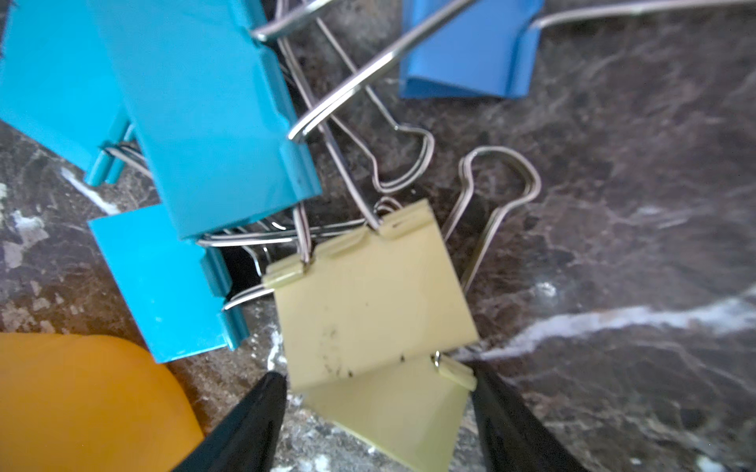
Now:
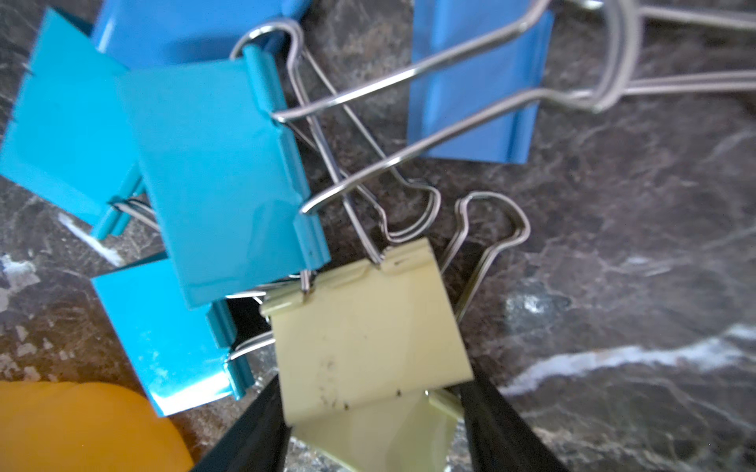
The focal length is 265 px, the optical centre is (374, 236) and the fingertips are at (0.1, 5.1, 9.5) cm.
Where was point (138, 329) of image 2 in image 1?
[136, 277]
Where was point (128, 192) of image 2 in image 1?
[119, 137]
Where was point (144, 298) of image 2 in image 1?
[145, 243]
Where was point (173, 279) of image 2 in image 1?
[166, 221]
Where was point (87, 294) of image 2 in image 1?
[91, 249]
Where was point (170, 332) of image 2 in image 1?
[169, 279]
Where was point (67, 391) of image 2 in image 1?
[79, 339]
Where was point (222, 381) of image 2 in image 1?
[218, 333]
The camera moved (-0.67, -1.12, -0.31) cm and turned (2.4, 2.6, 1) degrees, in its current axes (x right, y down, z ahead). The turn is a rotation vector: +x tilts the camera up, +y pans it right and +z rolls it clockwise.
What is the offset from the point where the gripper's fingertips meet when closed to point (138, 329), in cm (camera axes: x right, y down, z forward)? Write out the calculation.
Same point in image 1: (136, 277)
Lens distortion: small, but non-square pixels can throw off triangulation
Depth: about 8.6 cm
Right of the camera: about -7.7 cm
Down from the camera: about 2.8 cm
From the fingertips = (right, down, depth) - fingertips = (-7.7, 2.8, 8.6) - (0.1, 5.1, 9.5) = (-7.8, -2.3, -0.9) cm
Between the fingers? no
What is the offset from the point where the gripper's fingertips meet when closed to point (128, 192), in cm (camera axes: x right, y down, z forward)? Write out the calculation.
Same point in image 1: (119, 137)
Lens distortion: small
Without the rotation = (119, 137) rotated by (-2.4, -2.6, -1) degrees = (97, 150)
Shift in y = 150 - 192 = -42 px
Pixels from centre = 150 - 236 = -86 px
Depth = (focal length * move down - pixels from centre * move ahead) / shift = (265 * (-1.12) - (-86) * (-0.31)) / (-42) = (-296.8 - 26.66) / (-42) = -323.46 / (-42) = 7.7 cm
Right of the camera = (x - centre x) * depth / focal length = (128 - 374) * 7.7 / 265 = -7.1 cm
Down from the camera = (y - centre y) * depth / focal length = (192 - 236) * 7.7 / 265 = -1.3 cm
From the fingertips = (right, down, depth) - fingertips = (-7.1, -1.3, 7.7) - (0.1, 5.1, 9.5) = (-7.2, -6.4, -1.8) cm
Between the fingers? no
